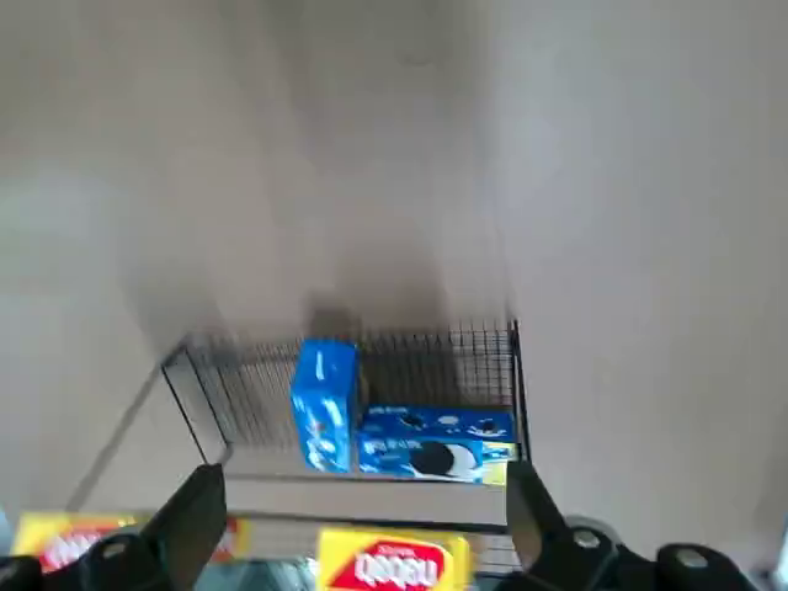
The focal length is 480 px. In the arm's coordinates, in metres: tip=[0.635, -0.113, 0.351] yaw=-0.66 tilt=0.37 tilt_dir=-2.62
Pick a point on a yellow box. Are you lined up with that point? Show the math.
Yellow box: at (395, 562)
Spot straight below the gripper: (437, 200)
Gap right in the image: about -0.005 m
Gap up in the image: about -0.155 m
Image right, in the arm's axes = (cos(yaw), sin(yaw)) = (cos(-0.66), sin(-0.66)) = (0.790, -0.613)
Image up, in the arm's axes = (-sin(yaw), cos(yaw)) = (0.613, 0.790)
Move = gap right * image right + gap up * image up = -0.005 * (0.790, -0.613) + (-0.155) * (0.613, 0.790) = (-0.099, -0.119) m
Target = tip + move = (0.635, -0.113) + (-0.099, -0.119) = (0.536, -0.232) m
Length of the move = sqrt((-0.099)^2 + (-0.119)^2) = 0.155 m
Lined up (within 0.02 m)? 0.155 >= 0.02, so no
